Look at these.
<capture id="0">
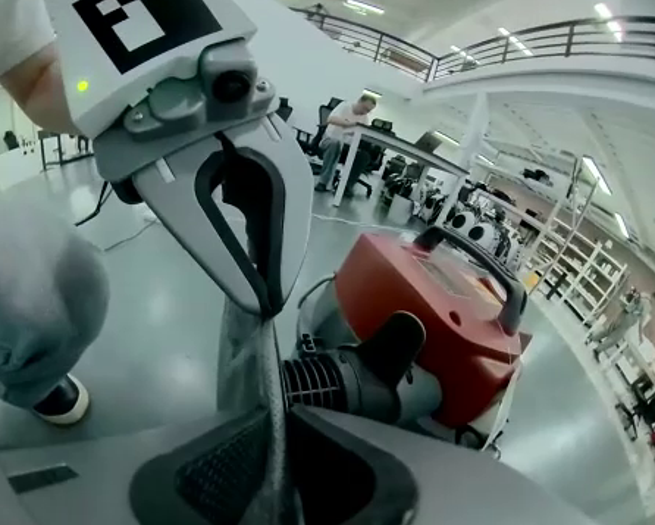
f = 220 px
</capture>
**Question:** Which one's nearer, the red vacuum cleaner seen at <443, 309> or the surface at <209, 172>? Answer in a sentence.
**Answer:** The surface at <209, 172> is closest.

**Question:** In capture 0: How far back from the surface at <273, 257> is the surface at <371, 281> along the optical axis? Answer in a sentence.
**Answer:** Depth difference is 6.6 cm.

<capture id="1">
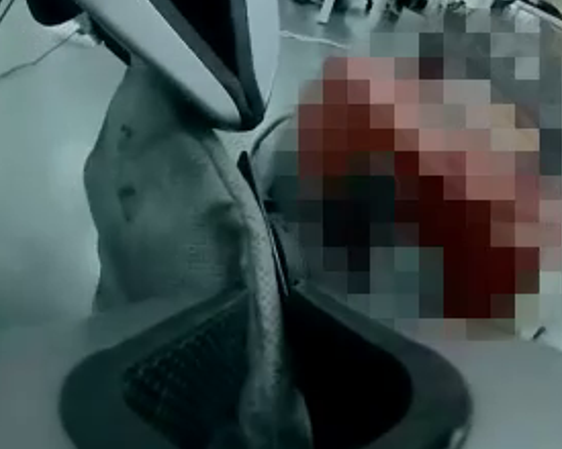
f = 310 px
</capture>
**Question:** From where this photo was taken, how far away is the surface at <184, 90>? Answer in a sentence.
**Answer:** The surface at <184, 90> sits about 11.3 cm away.

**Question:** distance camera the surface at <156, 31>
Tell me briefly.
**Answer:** Roughly 10.0 cm from the viewpoint.

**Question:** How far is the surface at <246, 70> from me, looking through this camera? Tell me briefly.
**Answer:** 12.5 cm from the camera.

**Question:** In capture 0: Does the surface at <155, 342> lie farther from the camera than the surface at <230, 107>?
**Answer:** Yes.

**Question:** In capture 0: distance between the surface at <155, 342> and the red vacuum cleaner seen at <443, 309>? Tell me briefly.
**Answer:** Estimated: 62.9 cm.

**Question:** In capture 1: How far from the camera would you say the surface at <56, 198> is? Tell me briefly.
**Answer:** About 53.3 cm.

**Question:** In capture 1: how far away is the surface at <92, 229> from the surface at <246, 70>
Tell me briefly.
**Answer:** Best guess: 52.5 cm.

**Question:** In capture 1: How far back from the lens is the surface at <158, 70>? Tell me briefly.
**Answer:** 10.7 cm, roughly.

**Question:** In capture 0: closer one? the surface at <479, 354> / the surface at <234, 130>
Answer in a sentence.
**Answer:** The surface at <234, 130> is closer to the camera.

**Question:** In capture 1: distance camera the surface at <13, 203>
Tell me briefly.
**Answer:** 49.4 cm from the camera.

